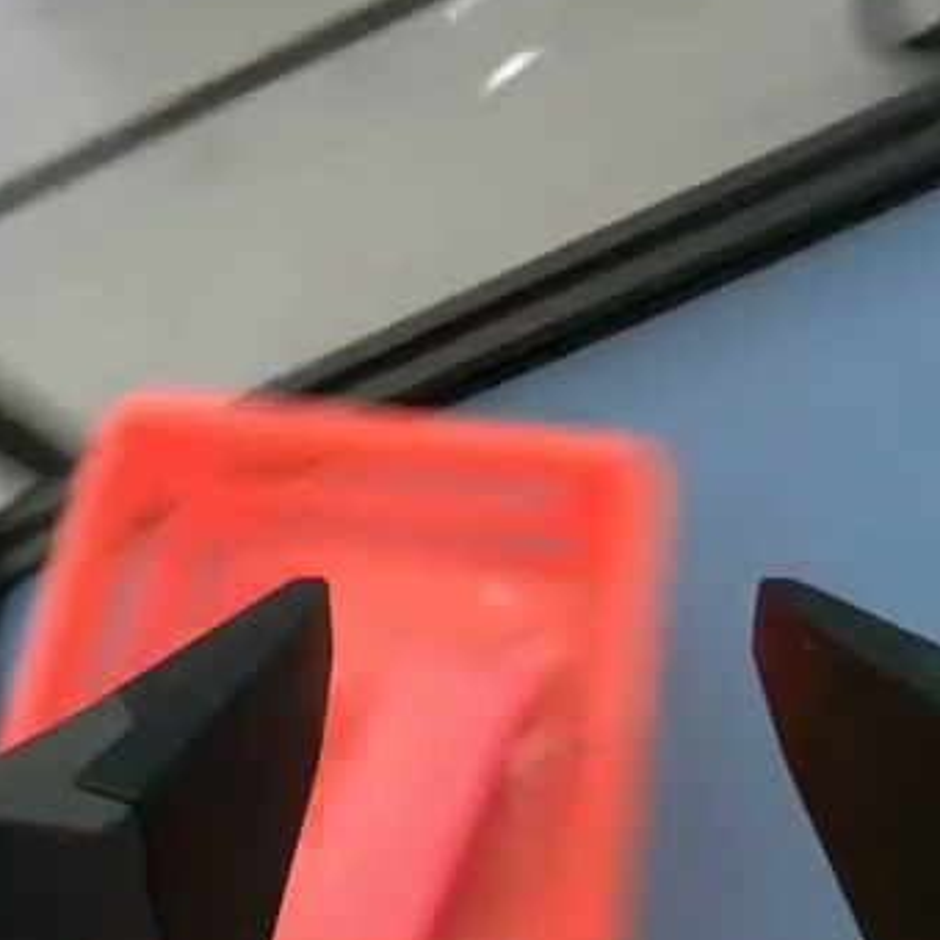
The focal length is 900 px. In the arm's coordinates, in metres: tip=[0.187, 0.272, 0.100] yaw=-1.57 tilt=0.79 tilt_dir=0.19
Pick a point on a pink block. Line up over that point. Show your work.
Pink block: at (443, 753)
Going straight down, the gripper lands at: (583, 711)
Offset right in the picture ≈ -0.028 m
Offset up in the picture ≈ -0.006 m
Picture right, in the arm's axes = (cos(yaw), sin(yaw)) = (cos(-1.57), sin(-1.57)) = (0.001, -1.000)
Picture up, in the arm's axes = (-sin(yaw), cos(yaw)) = (1.000, 0.001)
Move = offset right × picture right + offset up × picture up = -0.028 × (0.001, -1.000) + (-0.006) × (1.000, 0.001) = (-0.006, 0.028) m
Goal = tip + move = (0.187, 0.272) + (-0.006, 0.028) = (0.181, 0.300) m
Length of the move = √((-0.006)² + 0.028²) = 0.029 m
Lined up to begin with (within 0.02 m)? 0.029 ≥ 0.02, so no
